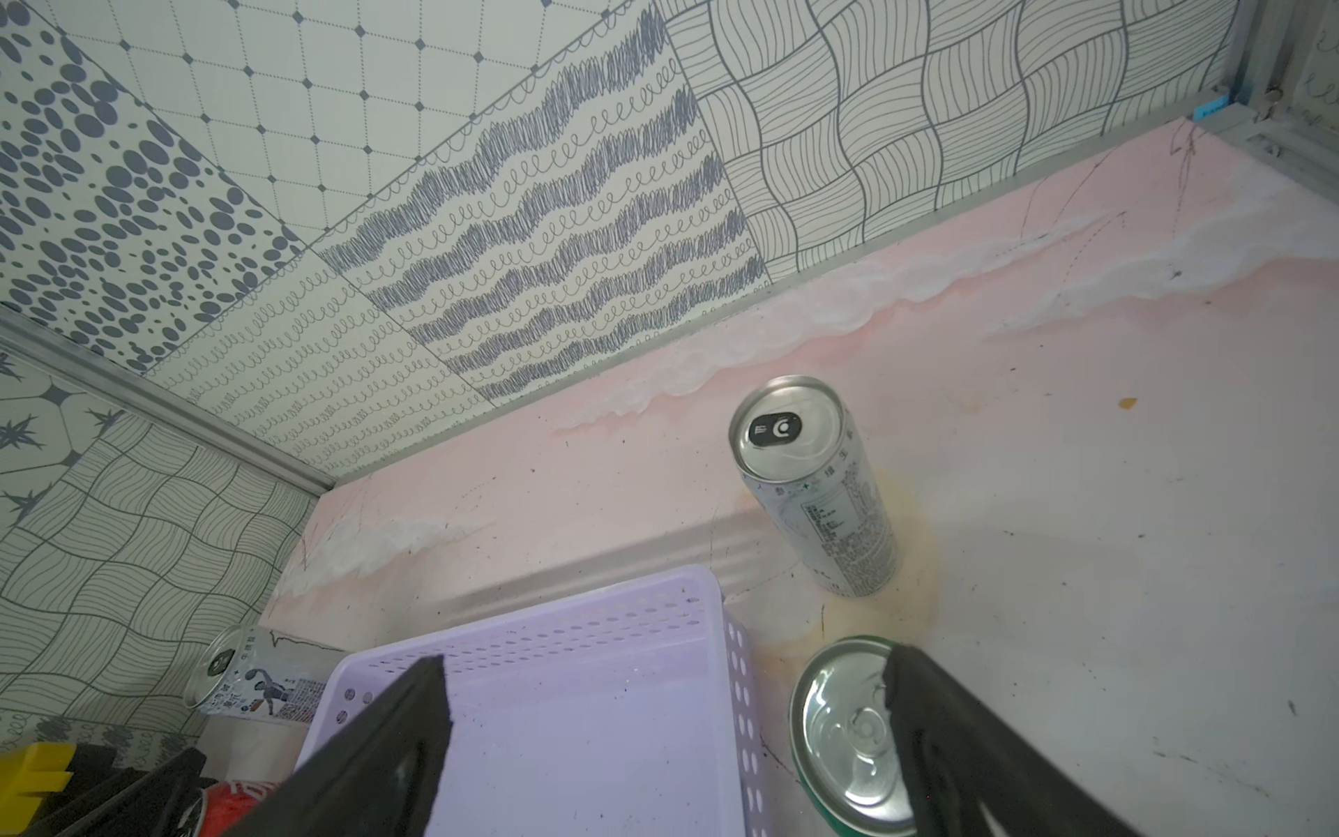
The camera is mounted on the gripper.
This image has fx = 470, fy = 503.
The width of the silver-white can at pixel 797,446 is 5.1 centimeters.
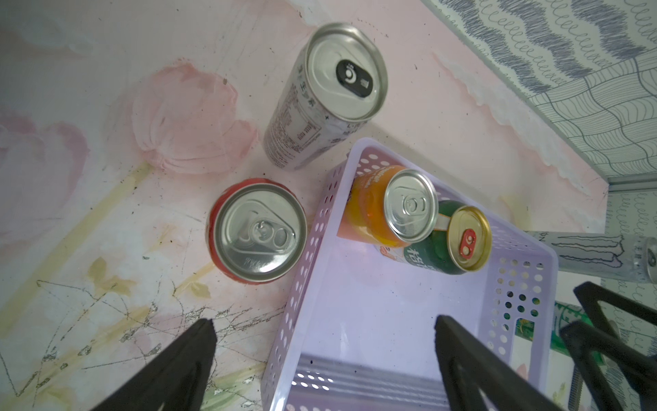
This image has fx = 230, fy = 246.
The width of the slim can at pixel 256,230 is 5.9 centimeters.
